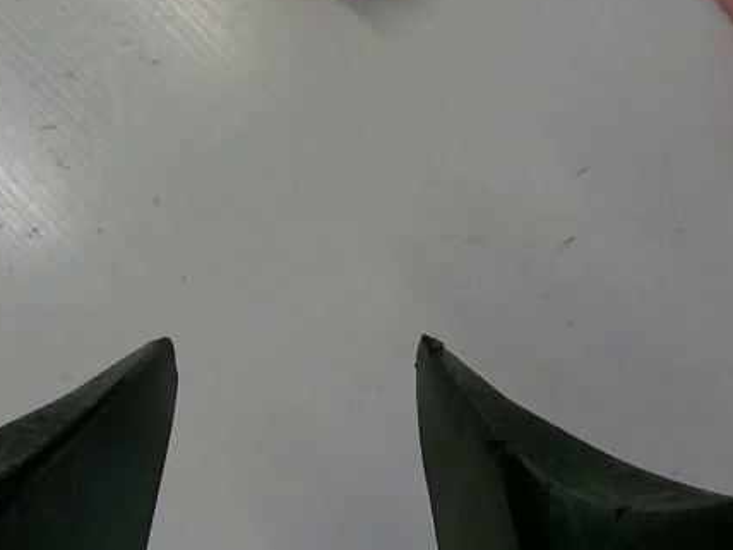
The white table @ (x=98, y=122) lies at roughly 13 in from the camera.
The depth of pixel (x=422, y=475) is 14 in.
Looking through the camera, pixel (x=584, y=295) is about 14 in away.
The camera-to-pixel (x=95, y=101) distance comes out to 13 in.
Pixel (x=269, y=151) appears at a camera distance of 13 in.
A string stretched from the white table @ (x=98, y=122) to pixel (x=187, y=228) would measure 3 in.
